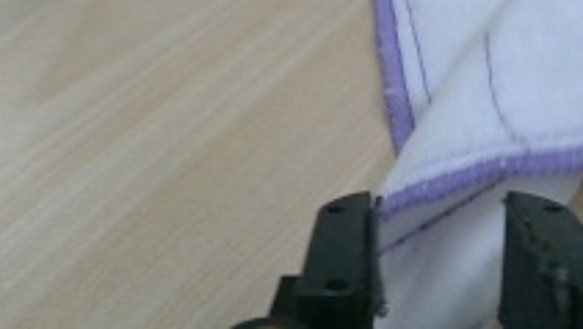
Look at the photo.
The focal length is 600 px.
Give me the depth of pixel <545, 111>. Use inches. Just the number.
Answer:
5.1
What's the range from the camera to pixel <89, 106> (inches)? Just the number.
Answer:
7.1
Pixel <435, 48> — depth (inches)? Just the number.
Answer:
6.8
Please estimate how far pixel <498, 51> lies from pixel <87, 131>. Use inches. Just the number.
Answer:
4.4
So how far away from us is pixel <95, 322> in this picture (inches)? Just the number.
Answer:
5.6
